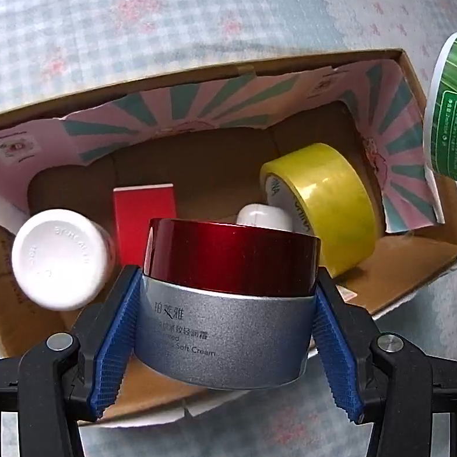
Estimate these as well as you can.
(1) Who's closer to the camera, the cardboard box or the dark red lid?
Solution: The dark red lid is nearer the lens.
(2) Check the length of the dark red lid. Measure in cm. Roughly is fine.
Solution: About 5 cm.
(3) will need to grip the dark red lid, how wide is it
Measure in cm. Roughly is fine.
Solution: 2 cm wide.
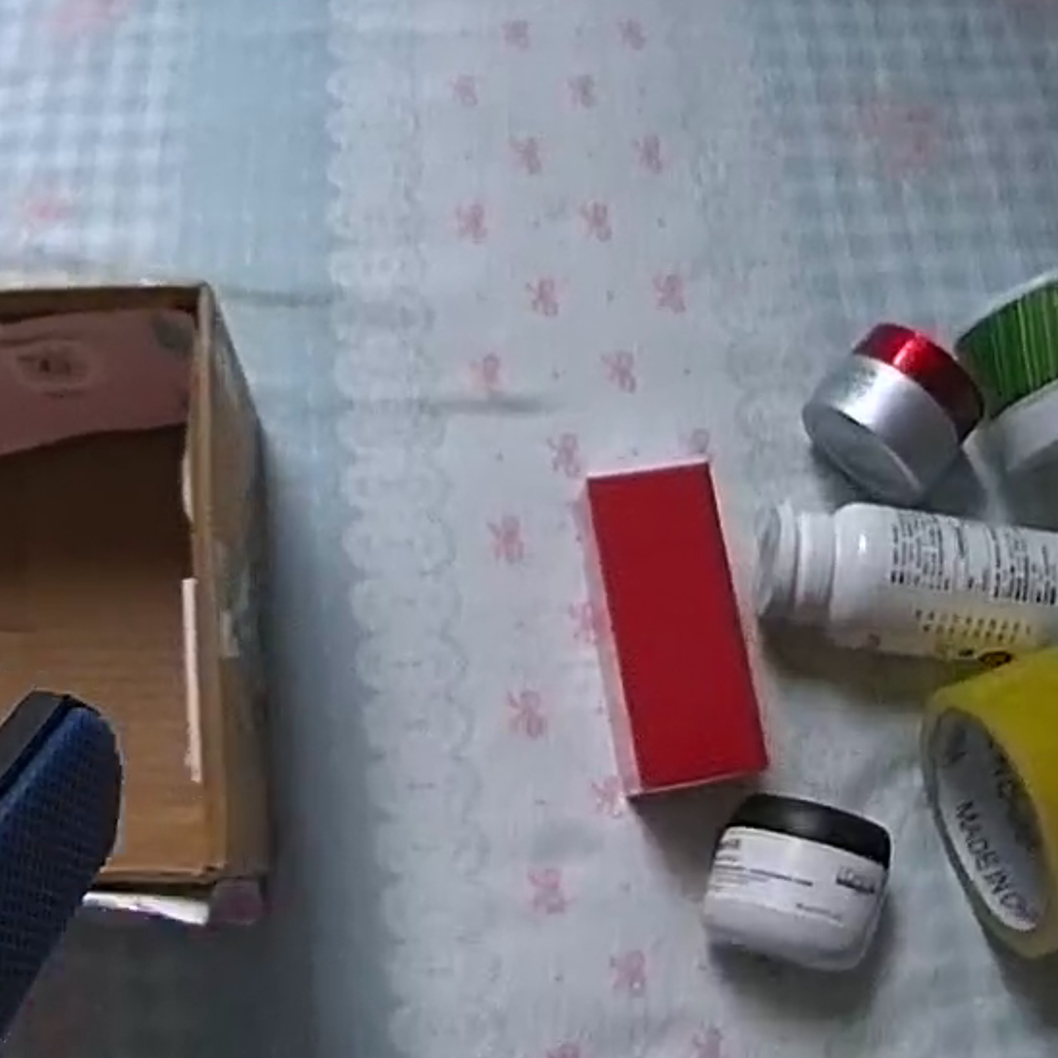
(4) Check the length of the red box. Measure in cm. Roughly is fine.
Solution: About 10 cm.
(5) will need to grip the red box, how wide is it
Measure in cm. Roughly is fine.
Solution: 4 cm wide.
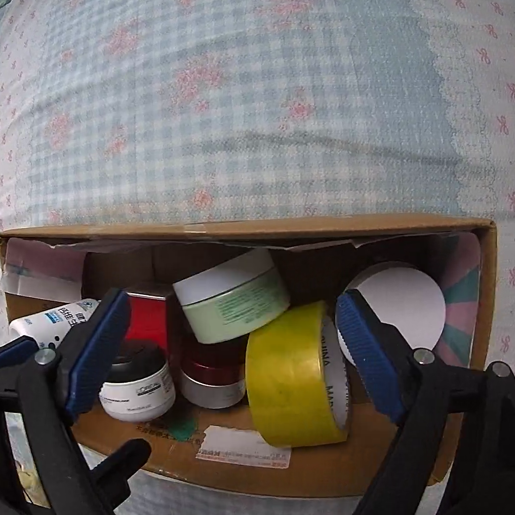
(6) will need to grip the green-white jar, how wide is it
Measure in cm. Roughly is fine.
Solution: 4 cm wide.
